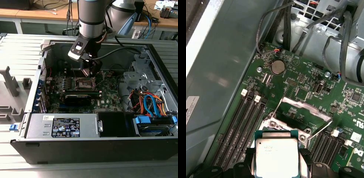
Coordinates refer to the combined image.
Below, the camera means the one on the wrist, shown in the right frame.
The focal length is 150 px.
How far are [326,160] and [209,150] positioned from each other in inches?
6.80

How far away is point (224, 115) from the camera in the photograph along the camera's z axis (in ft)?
0.70

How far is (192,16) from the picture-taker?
0.07 meters

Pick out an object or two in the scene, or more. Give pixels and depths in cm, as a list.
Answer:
- coin battery (277, 66): 21.7 cm
- cpu cover (310, 108): 21.8 cm

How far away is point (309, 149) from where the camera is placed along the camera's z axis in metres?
0.21

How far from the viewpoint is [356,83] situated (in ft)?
0.71

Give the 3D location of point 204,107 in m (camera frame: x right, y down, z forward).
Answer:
(-0.067, 0.018, 0.135)

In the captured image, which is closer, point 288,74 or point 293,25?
point 288,74

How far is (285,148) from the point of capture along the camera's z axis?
0.13 meters

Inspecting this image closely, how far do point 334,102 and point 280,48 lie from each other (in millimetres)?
111

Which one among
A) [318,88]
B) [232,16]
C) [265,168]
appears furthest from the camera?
[318,88]

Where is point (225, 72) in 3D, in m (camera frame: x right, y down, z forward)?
(-0.051, -0.017, 0.148)

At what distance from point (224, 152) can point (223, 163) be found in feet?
0.05

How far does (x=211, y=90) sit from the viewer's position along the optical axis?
0.13 meters

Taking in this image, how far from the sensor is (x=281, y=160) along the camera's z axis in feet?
0.43

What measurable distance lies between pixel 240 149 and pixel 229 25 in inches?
6.66

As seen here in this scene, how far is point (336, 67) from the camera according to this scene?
0.787 ft

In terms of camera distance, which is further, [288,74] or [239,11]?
[288,74]
